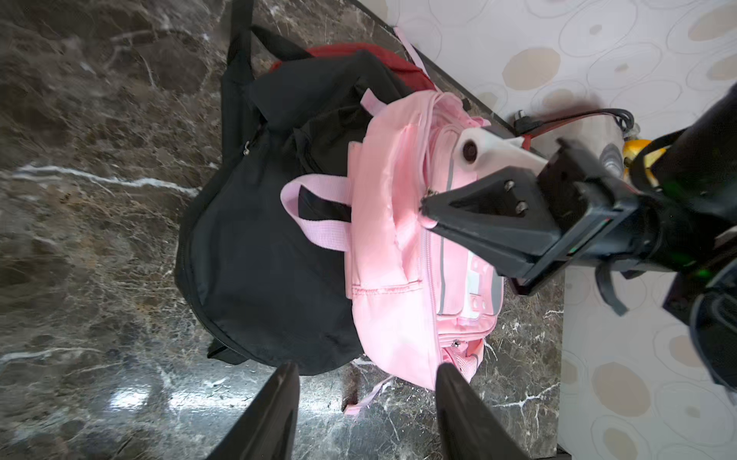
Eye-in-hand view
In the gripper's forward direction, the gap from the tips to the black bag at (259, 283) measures 7 inches.
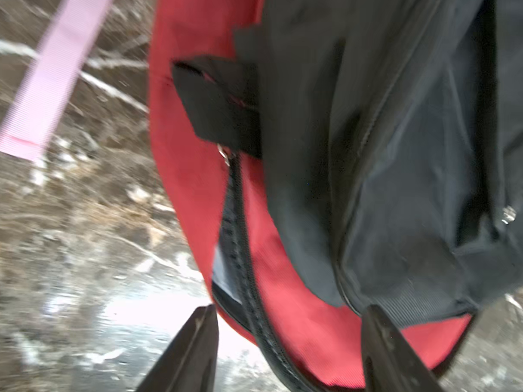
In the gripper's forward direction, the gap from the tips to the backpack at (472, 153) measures 5 inches.
